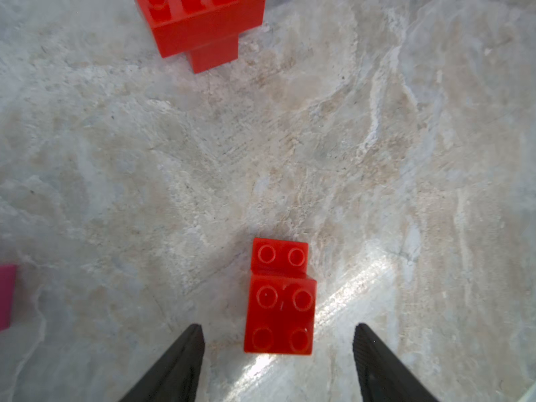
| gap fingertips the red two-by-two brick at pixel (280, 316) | 0.8 cm |
